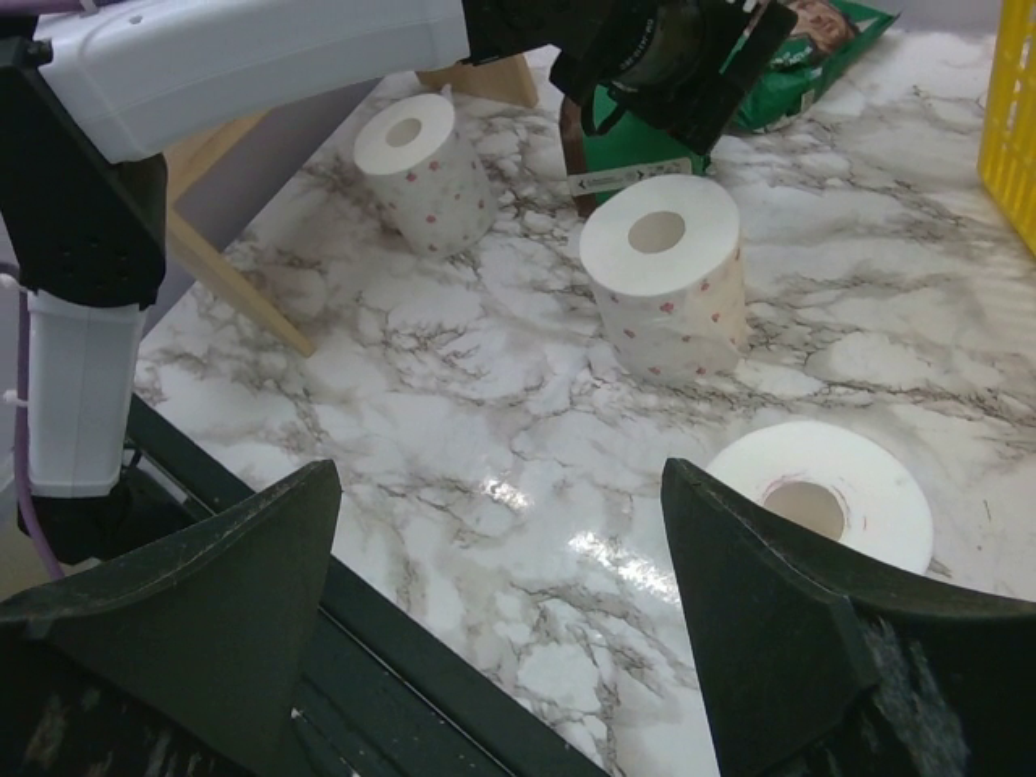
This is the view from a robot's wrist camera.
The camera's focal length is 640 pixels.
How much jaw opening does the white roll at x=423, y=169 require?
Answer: 10.0 cm.
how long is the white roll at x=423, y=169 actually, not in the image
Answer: 15.2 cm.
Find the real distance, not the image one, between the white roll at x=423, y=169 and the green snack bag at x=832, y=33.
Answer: 39.7 cm.
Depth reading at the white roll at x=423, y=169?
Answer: 56.5 cm.
